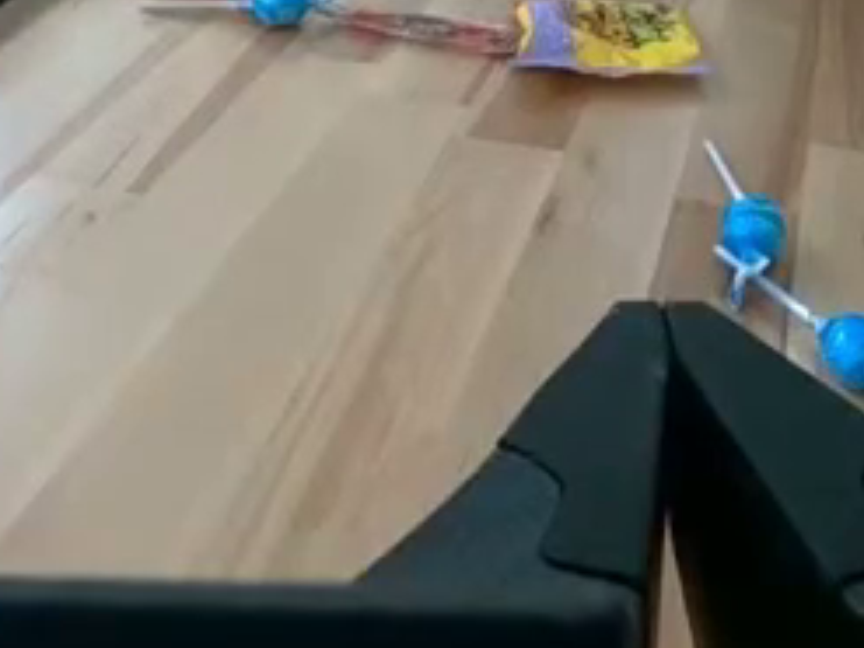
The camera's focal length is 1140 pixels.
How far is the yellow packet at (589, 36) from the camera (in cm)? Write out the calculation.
Real span ≈ 7.7 cm
Opposite edges: (518, 31), (699, 45)
Apparent span = √((699 − 518)² + (45 − 31)²) = 182 px
Depth = focal length × real span ÷ apparent span = 1140 × 7.7 ÷ 182 = 48.2 cm
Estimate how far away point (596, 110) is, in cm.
44.6
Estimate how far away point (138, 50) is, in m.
0.478
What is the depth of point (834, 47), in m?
0.496
